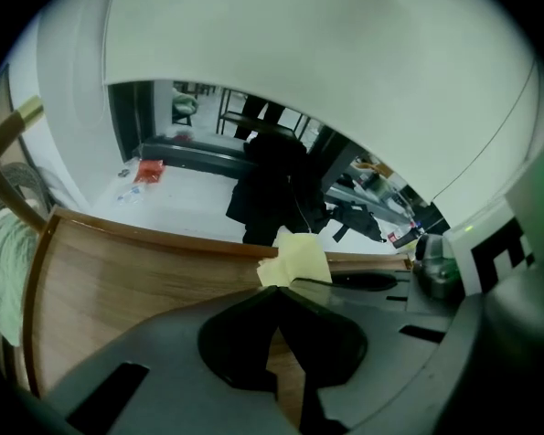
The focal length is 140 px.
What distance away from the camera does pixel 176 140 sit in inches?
22.97

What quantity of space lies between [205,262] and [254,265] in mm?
49

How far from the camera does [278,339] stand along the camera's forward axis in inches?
4.51

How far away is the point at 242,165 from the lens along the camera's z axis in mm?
597

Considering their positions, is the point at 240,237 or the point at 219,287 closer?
the point at 219,287

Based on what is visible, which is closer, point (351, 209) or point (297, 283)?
point (297, 283)

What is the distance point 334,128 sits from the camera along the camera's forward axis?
13.91 inches

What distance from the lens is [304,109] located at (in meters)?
0.31

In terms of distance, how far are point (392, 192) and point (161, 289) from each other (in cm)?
163.9

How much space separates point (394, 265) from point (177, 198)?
2.164 ft

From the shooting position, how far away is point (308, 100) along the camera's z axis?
29.5 centimetres

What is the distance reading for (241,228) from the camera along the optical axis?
0.48 m

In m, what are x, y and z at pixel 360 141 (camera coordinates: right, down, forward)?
(0.293, -0.256, 0.378)

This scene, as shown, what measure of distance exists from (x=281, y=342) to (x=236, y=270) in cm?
8.8

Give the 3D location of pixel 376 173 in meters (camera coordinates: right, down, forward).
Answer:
(0.929, -0.403, 1.030)

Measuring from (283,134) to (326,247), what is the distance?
988mm

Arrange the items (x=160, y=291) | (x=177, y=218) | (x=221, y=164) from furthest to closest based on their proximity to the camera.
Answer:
(x=221, y=164)
(x=177, y=218)
(x=160, y=291)

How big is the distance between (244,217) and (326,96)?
17.62 inches

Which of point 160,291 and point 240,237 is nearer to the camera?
point 160,291

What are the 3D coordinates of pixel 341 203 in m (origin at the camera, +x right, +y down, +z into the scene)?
(0.397, -0.083, 0.737)

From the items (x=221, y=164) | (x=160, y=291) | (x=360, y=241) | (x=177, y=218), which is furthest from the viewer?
(x=360, y=241)

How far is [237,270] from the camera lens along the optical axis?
129mm

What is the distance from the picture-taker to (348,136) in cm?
36.9
